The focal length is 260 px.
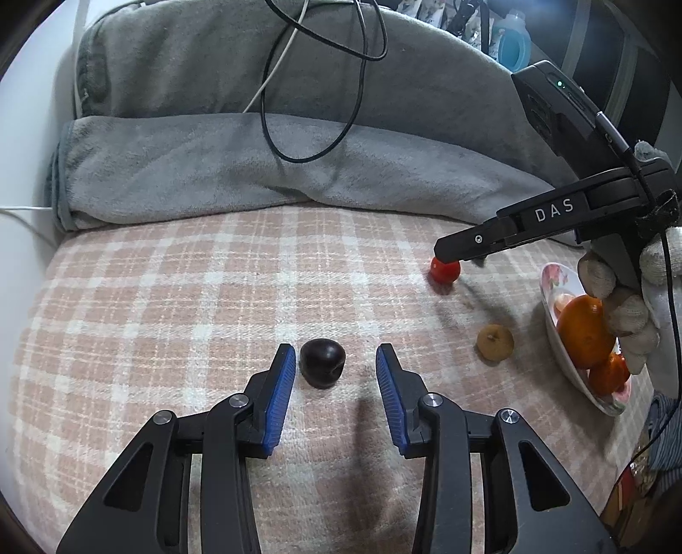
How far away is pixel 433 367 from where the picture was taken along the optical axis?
14.7 centimetres

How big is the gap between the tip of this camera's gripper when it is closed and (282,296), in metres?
0.050

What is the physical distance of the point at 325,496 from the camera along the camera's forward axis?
0.089 metres

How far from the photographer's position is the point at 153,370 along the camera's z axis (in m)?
0.109

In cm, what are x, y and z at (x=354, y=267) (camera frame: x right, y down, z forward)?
(1.3, -1.1, 18.8)

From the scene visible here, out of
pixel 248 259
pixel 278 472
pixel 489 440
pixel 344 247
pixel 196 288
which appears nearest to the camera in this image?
pixel 489 440

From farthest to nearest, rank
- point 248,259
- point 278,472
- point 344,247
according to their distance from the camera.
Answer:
point 344,247 → point 248,259 → point 278,472

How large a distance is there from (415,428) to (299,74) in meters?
0.260

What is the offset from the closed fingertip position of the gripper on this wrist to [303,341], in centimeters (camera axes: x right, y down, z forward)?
(-1.8, -0.2, 1.2)

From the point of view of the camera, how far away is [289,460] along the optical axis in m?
0.099

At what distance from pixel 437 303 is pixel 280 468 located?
0.150 m

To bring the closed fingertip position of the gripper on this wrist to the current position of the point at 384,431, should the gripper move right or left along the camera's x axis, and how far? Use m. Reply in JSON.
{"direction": "right", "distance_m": 0.026}

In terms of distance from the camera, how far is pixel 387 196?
23.1 cm

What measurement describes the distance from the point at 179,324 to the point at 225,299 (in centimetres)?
3.3

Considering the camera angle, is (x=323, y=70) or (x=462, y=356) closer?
(x=462, y=356)

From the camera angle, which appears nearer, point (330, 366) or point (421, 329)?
point (330, 366)

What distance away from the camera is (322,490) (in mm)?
91

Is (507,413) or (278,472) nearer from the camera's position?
(507,413)

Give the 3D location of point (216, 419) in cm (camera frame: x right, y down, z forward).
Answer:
(-3.6, 4.2, 6.5)

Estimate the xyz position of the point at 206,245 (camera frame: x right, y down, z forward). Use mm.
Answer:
(-93, -27, 172)

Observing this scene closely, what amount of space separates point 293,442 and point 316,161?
203mm

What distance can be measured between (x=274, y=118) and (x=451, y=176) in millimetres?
182

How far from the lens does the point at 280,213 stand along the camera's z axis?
0.691 feet

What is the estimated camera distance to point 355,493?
92 mm

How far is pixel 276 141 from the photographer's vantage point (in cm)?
19.2

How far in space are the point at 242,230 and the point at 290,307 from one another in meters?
0.078

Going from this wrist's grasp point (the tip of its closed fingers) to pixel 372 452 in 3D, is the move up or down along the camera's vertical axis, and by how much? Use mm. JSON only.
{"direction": "down", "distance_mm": 50}
